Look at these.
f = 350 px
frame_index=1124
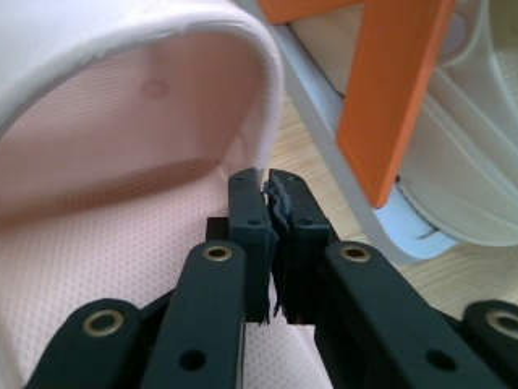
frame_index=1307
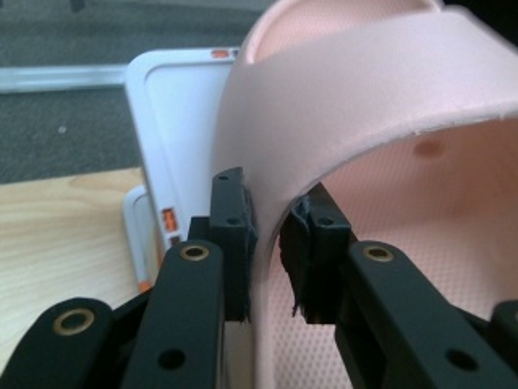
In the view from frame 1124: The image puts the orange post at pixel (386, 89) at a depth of fourteen centimetres.
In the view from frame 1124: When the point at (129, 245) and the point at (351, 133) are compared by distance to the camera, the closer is the point at (129, 245).
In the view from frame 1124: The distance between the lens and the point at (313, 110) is eighteen centimetres.
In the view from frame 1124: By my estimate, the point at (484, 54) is fourteen centimetres from the camera.
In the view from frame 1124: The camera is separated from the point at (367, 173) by sixteen centimetres.
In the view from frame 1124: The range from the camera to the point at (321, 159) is eighteen centimetres.
